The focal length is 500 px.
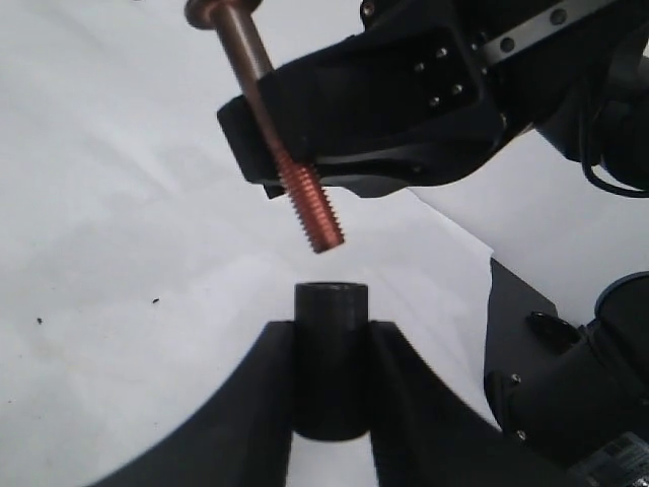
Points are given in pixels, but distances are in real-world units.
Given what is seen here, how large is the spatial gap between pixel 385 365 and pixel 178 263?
0.254 metres

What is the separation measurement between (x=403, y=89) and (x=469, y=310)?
0.414 m

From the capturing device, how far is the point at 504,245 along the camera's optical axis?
67.2 cm

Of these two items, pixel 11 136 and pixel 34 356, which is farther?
pixel 11 136

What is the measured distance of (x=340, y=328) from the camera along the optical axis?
0.336ft

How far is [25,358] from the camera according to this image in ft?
0.746

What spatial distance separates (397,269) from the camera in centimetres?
48.7

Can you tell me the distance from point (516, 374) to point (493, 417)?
0.179ft

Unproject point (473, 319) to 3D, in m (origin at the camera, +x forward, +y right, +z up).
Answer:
(0.499, 0.147, -0.097)

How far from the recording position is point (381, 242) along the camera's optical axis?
1.679ft

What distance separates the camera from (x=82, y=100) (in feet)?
1.311

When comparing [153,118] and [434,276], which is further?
[434,276]

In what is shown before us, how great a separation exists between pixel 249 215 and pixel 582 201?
0.431m

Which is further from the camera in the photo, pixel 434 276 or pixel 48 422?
pixel 434 276

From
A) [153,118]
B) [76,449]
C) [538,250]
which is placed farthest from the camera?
[538,250]

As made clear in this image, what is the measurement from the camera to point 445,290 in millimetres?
513

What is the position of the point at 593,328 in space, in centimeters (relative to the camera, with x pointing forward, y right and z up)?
(36.5, 19.4, -7.7)

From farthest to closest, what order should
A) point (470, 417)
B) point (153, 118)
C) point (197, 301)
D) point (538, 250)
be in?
point (538, 250), point (153, 118), point (197, 301), point (470, 417)

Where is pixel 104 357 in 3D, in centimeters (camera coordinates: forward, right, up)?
(24.9, -10.9, -6.7)

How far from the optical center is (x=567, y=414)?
0.355 meters

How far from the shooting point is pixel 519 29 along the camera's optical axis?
0.468ft

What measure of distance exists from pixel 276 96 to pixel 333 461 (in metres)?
0.230

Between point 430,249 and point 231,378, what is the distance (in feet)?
1.639
